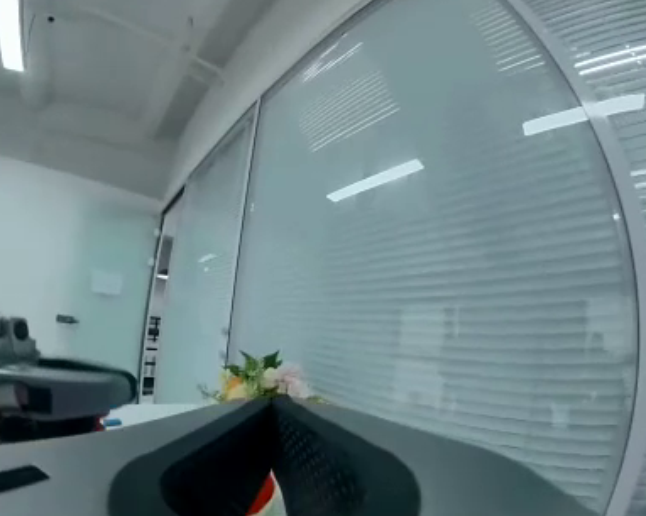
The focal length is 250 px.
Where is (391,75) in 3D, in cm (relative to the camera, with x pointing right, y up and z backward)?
(21.1, 51.6, -65.3)

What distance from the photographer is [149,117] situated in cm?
231.6

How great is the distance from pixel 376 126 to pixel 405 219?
28.9 cm

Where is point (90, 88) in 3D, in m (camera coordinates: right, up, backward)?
(-2.412, 1.922, -1.784)

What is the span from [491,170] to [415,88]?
31.0cm

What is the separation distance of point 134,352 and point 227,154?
2172mm

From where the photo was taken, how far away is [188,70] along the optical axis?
5.958ft

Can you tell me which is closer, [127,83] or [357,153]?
[357,153]

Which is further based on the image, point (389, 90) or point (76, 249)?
point (76, 249)

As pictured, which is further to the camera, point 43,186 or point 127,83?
point 127,83

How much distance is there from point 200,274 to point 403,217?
1.084 m

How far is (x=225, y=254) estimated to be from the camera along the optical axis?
3.566ft

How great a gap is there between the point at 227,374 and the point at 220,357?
510 millimetres

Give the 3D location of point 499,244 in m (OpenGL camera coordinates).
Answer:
(0.307, 0.025, -0.415)

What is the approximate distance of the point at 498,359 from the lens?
376 mm

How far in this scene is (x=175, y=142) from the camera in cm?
272.9

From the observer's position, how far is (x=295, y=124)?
940 mm

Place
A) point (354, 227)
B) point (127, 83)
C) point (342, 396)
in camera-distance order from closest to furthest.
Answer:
point (342, 396) → point (354, 227) → point (127, 83)

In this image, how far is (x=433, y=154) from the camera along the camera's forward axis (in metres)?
0.532

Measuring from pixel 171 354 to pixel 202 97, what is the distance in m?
2.572

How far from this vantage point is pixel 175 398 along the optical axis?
1.173 metres

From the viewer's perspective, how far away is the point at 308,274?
720 millimetres

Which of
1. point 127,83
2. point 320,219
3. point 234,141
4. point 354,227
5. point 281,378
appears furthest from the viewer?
point 127,83
